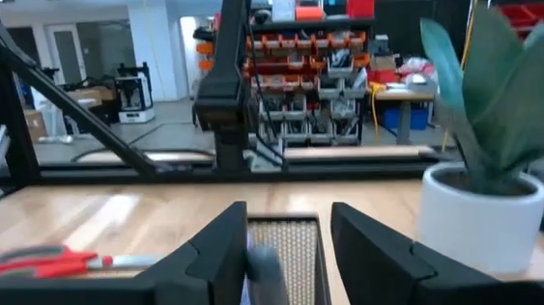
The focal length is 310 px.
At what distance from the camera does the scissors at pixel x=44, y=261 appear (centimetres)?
30.5 cm.
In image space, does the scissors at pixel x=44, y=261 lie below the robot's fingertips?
Yes.
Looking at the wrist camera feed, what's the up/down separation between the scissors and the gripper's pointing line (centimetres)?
Down: 14.5 cm.
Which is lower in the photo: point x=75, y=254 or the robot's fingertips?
Point x=75, y=254.
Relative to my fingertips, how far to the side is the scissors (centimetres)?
Left: 22.0 cm.
